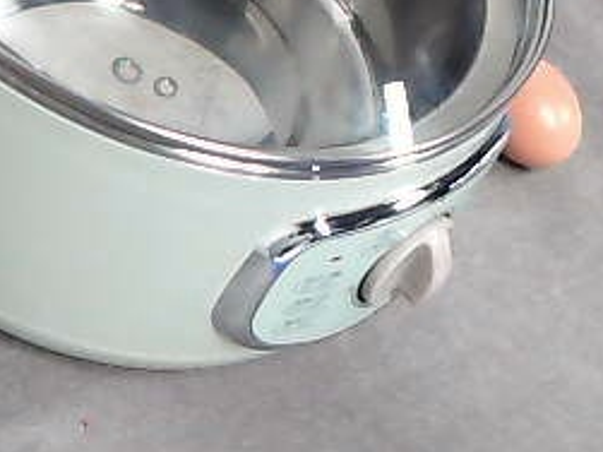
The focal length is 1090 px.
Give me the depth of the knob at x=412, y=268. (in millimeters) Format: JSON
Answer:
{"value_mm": 357}
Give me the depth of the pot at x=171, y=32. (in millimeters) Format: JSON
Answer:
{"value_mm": 475}
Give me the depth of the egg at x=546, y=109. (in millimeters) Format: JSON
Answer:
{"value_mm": 517}
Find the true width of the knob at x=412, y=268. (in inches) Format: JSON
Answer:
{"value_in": 1.3}
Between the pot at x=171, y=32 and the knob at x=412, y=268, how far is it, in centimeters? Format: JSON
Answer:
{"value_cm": 18.3}
